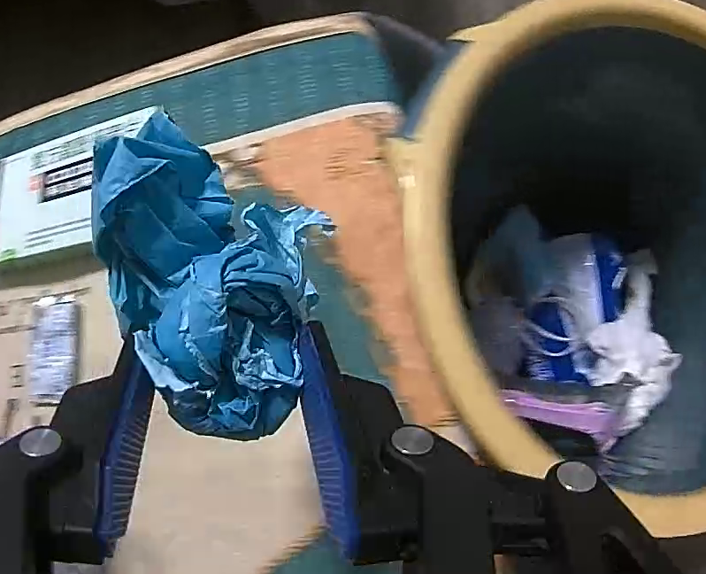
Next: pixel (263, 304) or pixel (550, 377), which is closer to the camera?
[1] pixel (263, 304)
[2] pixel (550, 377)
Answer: [1]
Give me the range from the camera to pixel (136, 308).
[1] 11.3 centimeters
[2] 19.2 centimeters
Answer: [1]
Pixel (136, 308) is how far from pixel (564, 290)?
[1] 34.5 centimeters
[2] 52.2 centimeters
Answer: [1]
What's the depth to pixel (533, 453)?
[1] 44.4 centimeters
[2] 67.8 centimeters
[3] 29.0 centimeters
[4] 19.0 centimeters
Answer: [4]
